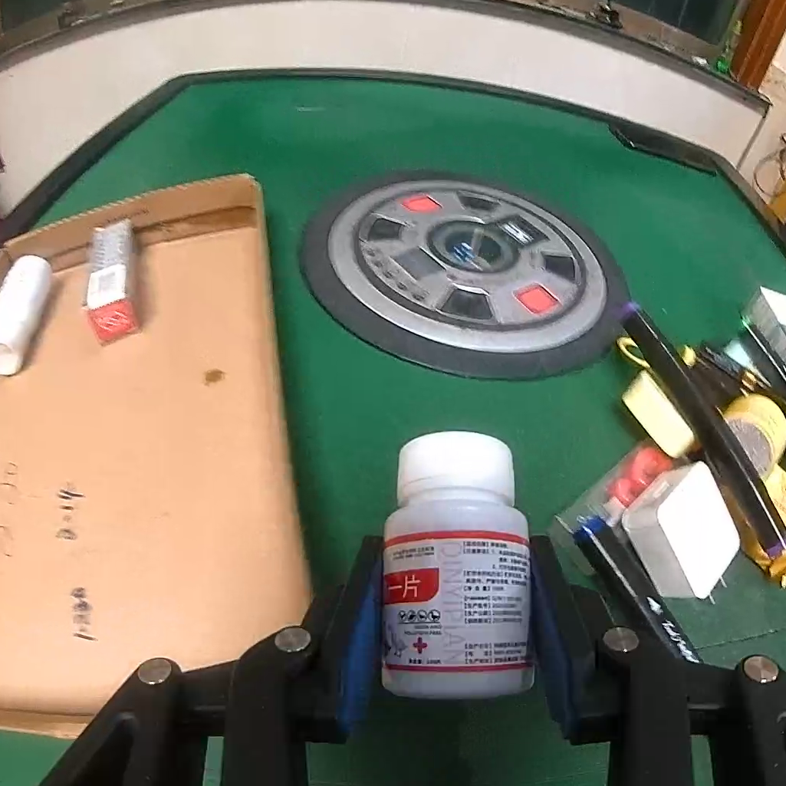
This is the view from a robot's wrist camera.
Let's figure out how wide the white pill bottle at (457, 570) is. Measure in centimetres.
3.1
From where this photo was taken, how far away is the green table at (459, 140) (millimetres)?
392
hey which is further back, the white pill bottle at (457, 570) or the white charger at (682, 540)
white charger
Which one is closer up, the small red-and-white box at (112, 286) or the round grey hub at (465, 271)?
small red-and-white box
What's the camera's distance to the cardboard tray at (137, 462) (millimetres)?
167
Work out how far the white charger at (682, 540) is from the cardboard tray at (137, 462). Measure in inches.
8.9
